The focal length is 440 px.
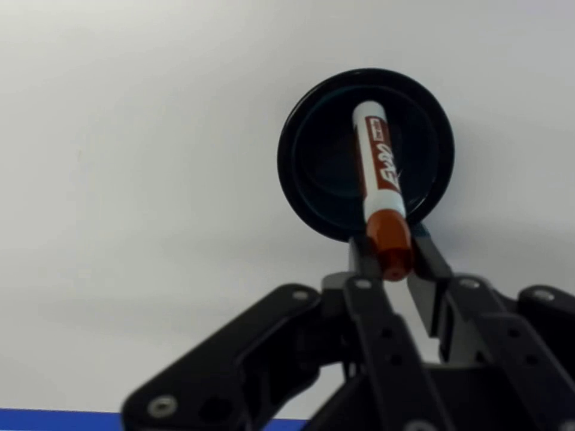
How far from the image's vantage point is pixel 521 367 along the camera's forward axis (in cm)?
8.4

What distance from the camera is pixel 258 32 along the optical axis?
31.8 cm

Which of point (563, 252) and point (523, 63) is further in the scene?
point (563, 252)

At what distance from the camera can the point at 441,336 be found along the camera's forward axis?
0.13 metres

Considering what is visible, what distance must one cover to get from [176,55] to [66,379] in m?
0.29

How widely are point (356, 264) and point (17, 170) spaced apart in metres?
0.31

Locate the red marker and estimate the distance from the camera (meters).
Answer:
(383, 191), 0.184 meters

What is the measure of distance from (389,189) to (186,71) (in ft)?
0.68

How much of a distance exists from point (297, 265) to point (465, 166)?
0.16 metres

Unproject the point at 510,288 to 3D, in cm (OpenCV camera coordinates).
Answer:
(19.4, 6.4, 37.3)

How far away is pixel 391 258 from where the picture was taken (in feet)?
0.52

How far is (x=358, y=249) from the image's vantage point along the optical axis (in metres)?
0.16

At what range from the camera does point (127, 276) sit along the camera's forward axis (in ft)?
1.22

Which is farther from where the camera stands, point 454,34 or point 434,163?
point 454,34

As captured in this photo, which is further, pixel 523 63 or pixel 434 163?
pixel 523 63

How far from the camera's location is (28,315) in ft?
1.25

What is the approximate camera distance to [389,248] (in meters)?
0.16

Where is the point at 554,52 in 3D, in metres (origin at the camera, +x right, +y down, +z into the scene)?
(0.199, -0.122, 0.320)
